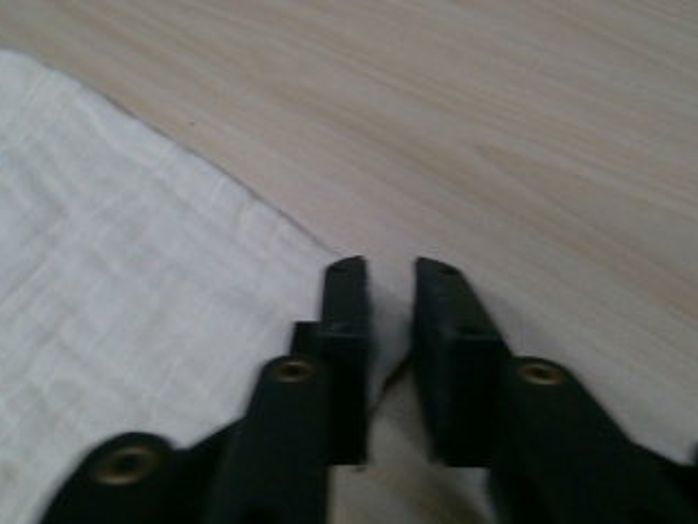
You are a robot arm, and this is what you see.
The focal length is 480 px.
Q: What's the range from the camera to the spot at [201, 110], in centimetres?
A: 15.3 centimeters
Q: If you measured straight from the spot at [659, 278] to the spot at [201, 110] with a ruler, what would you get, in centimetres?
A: 14.0 centimeters
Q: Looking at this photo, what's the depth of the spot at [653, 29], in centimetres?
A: 15.4 centimeters
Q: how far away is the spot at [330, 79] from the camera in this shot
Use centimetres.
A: 15.5 centimeters
